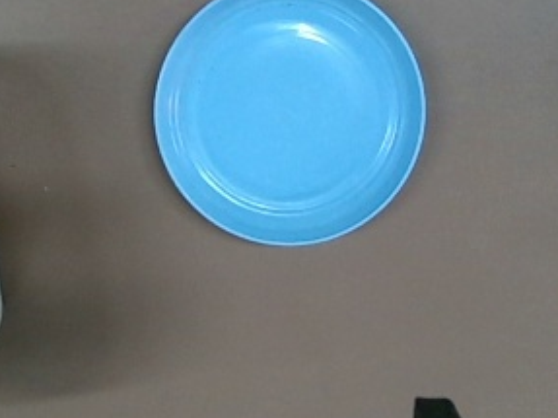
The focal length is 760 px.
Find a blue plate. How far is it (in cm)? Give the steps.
Pixel: (290, 105)
Opposite edges: (154, 110), (424, 110)
Span in pixels = 424 - 154 = 270 px
Physical span ≈ 19.9 cm
Depth = focal length · physical span / span in pixels = 760 · 19.9 / 270 = 56.0 cm
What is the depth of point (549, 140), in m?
0.584
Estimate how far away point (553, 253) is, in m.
0.596
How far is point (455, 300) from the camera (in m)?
0.599
